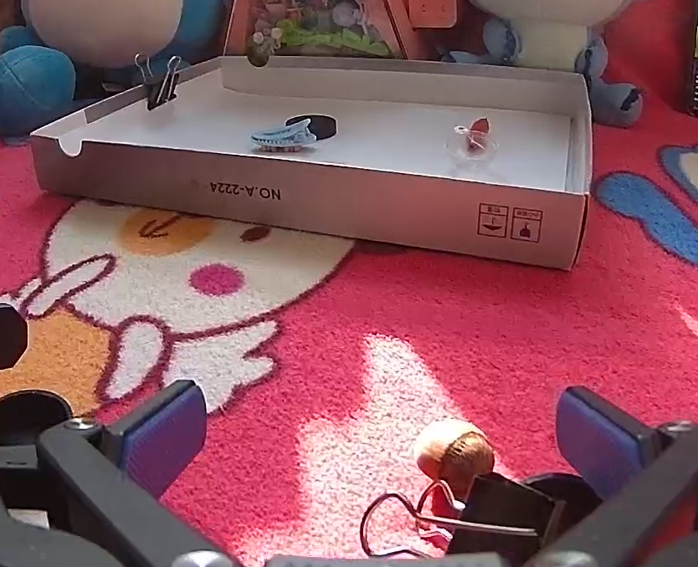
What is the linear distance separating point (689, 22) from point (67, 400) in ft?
1.706

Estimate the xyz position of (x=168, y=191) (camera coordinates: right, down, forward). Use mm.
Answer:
(-89, -44, 296)

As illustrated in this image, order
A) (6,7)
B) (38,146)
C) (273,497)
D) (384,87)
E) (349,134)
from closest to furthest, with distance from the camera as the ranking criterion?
(273,497) < (38,146) < (349,134) < (384,87) < (6,7)

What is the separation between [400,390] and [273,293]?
0.234 ft

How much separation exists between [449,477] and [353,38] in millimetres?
392

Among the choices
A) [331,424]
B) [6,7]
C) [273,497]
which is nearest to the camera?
[273,497]

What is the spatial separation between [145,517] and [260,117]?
1.310 feet

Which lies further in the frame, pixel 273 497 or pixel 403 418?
pixel 403 418

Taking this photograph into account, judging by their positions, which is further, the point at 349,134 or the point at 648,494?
the point at 349,134

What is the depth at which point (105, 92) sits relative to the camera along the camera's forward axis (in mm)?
519

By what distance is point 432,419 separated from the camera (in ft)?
0.604

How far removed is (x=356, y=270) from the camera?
25.4cm

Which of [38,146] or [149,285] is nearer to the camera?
[149,285]

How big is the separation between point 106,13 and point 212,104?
4.88 inches

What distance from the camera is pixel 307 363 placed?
0.207m

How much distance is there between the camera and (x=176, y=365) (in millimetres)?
205

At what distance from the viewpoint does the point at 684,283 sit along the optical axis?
0.234 m

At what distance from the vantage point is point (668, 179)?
318 millimetres

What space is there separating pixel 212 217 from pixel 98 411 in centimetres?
13.3

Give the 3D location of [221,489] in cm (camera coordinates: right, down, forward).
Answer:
(-3.5, 5.7, 16.3)

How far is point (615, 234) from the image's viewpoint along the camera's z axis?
0.273m

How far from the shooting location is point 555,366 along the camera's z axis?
0.654 feet

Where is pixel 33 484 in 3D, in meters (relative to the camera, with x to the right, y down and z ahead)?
(-0.047, 0.031, 0.082)
